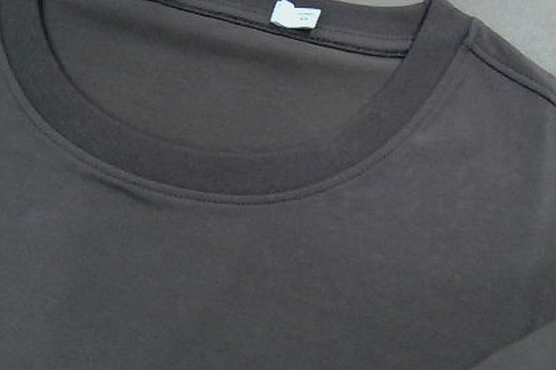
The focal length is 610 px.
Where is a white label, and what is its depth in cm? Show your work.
Position in the image: (294, 17)
Edges: (274, 10), (316, 22)
Size in the image = sqrt((316 - 274)^2 + (22 - 10)^2) = 44 px
Physical size: about 1.8 cm
Depth = focal length * physical size / size in the image = 610 * 1.8 / 44 = 25.0 cm
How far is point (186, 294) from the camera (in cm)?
21.8
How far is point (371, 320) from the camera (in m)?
0.216
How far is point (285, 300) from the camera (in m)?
0.218
